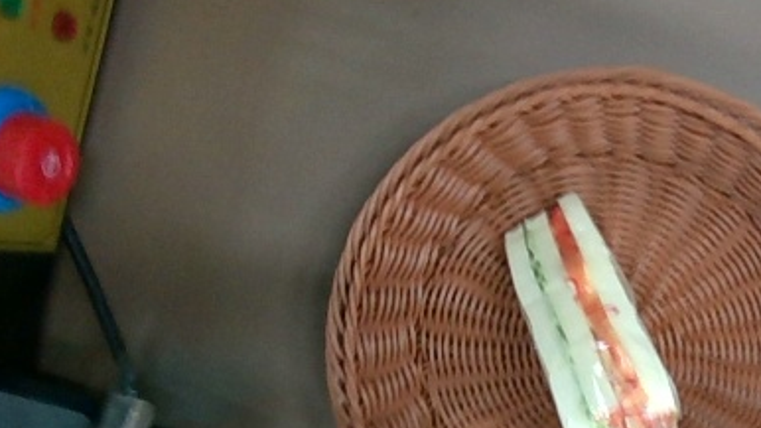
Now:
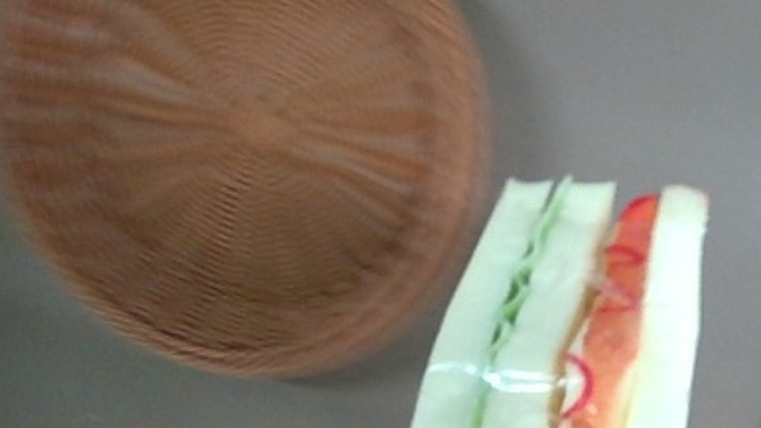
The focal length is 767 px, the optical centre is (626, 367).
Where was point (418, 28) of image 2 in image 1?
out of view
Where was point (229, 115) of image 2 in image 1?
hidden
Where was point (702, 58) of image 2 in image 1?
out of view
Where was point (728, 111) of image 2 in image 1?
out of view
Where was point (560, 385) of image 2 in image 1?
out of view
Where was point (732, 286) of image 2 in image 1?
out of view
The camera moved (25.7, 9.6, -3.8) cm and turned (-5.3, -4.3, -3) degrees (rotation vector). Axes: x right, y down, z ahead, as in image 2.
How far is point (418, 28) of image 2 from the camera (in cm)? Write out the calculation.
In image 1: out of view, so can't triangulate
Depth by eye ≈ 42.4 cm
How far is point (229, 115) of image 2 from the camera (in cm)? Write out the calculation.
In image 1: hidden, so can't triangulate
Depth by eye ≈ 47.8 cm
